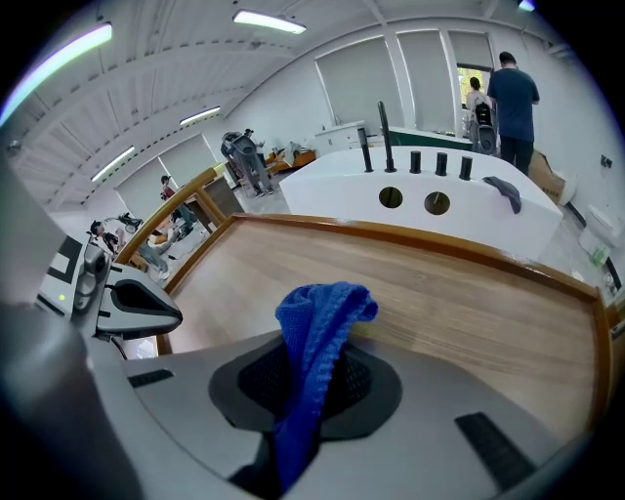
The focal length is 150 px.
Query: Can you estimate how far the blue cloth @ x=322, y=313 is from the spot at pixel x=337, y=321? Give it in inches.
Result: 0.4
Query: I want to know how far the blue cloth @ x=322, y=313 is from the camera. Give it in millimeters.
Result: 79
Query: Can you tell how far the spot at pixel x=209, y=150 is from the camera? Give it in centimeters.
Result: 380.8
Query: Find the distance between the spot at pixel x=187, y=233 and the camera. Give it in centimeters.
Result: 320.0
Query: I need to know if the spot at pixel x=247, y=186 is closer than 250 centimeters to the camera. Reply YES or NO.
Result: NO
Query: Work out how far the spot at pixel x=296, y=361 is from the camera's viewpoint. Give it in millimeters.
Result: 75
